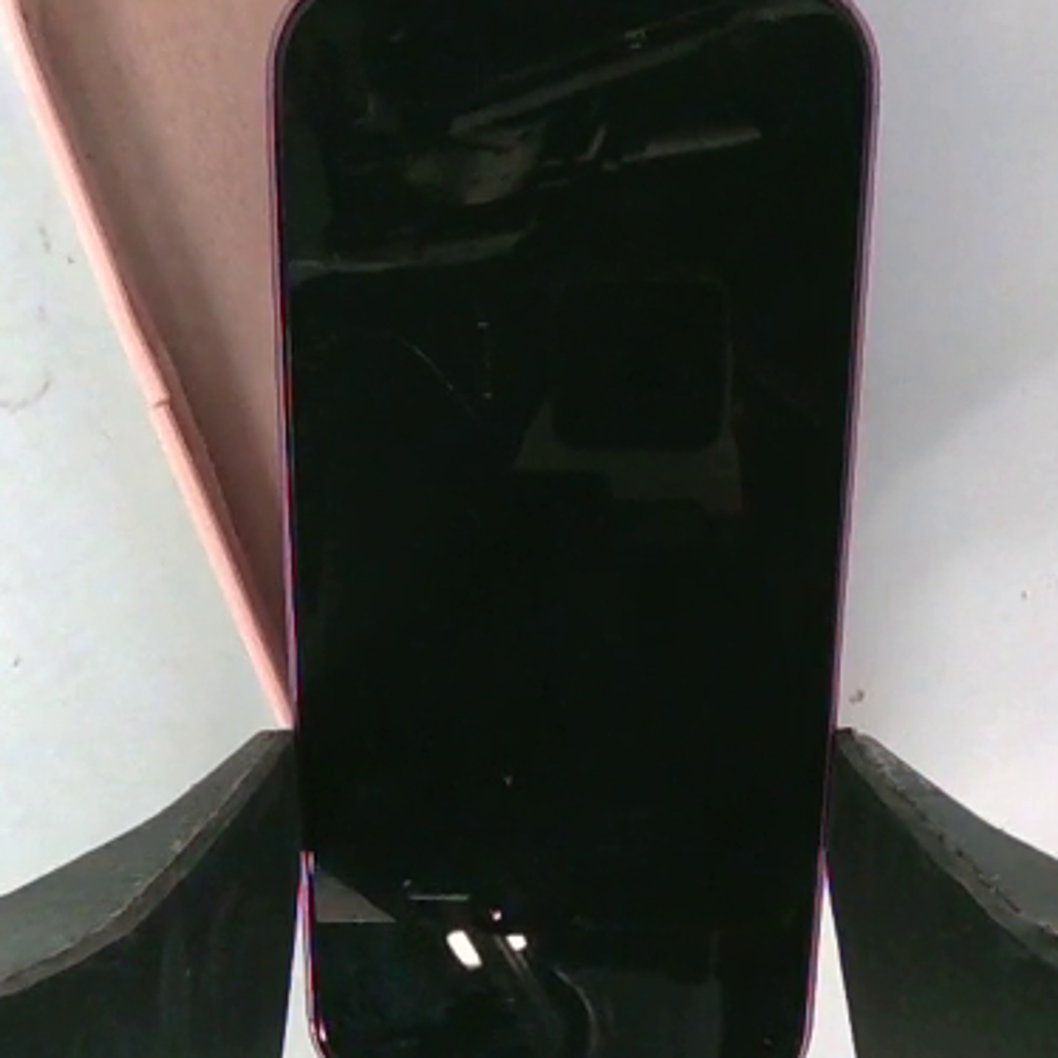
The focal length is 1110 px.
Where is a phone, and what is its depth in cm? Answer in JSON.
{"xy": [570, 513], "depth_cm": 13.6}
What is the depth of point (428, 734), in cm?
14.4
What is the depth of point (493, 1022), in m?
0.152
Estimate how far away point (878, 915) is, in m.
0.116
